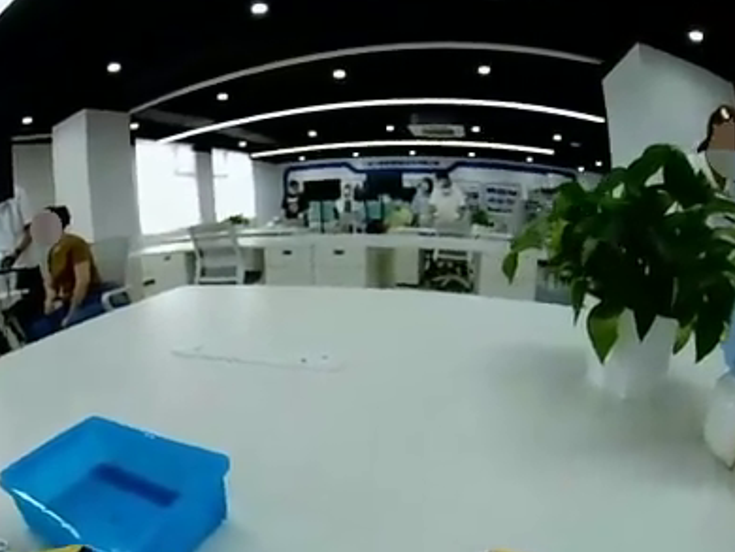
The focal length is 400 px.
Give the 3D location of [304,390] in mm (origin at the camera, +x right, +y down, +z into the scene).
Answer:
(-77, 143, 476)

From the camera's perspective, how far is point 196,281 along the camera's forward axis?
292.0 cm

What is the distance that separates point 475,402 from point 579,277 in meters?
0.209

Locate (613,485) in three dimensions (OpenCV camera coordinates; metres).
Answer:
(0.246, 0.173, 0.287)

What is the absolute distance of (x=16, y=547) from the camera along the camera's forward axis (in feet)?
0.518

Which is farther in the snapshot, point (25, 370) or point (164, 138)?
point (164, 138)

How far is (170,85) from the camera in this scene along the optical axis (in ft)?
11.263

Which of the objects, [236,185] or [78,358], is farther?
[236,185]

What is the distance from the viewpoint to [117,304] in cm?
191.5

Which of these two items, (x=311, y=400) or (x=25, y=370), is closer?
(x=311, y=400)

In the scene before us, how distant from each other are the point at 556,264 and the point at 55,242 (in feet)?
7.388

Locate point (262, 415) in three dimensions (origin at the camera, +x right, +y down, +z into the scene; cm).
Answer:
(-11.5, 15.5, 41.3)

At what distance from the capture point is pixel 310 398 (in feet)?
1.504

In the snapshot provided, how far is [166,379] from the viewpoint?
1.635 feet

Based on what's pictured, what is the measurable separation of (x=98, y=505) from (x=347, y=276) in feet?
7.950

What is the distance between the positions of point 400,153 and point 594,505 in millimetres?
5758

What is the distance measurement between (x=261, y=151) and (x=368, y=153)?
1.585m

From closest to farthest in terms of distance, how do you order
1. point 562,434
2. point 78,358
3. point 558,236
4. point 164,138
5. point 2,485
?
point 2,485 < point 562,434 < point 558,236 < point 78,358 < point 164,138

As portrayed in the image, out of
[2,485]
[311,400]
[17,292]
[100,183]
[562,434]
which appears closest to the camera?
[2,485]

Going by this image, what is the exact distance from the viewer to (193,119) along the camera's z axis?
4.701 meters

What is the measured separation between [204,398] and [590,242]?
1.654 feet

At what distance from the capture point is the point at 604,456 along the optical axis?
332mm

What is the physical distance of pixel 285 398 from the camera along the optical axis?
0.456m
